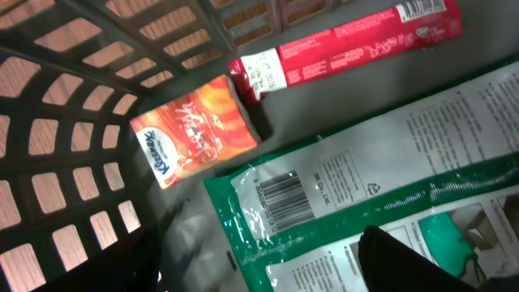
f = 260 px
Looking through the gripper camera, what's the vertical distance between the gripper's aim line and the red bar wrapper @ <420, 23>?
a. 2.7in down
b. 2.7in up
b
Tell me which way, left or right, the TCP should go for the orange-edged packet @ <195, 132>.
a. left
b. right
a
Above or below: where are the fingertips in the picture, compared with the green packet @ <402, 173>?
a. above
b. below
b
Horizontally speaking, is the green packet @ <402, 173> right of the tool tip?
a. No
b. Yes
b
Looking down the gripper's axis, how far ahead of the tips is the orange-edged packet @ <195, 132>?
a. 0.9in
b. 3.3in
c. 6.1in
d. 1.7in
b
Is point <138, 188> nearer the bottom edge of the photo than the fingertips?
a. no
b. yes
a
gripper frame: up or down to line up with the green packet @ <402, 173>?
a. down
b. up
a
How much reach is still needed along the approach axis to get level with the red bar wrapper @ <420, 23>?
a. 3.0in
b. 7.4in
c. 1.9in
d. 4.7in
d
